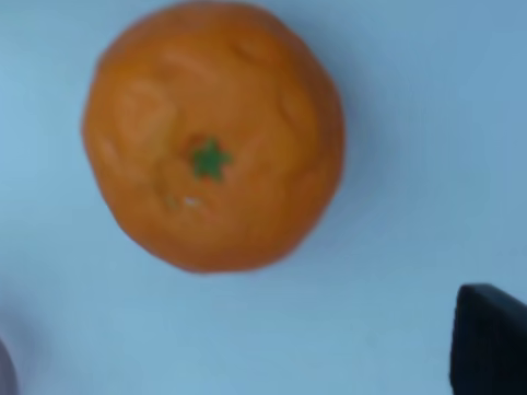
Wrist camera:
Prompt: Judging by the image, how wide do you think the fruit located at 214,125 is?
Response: 6.7 cm

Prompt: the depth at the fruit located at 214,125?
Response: 15.6 cm

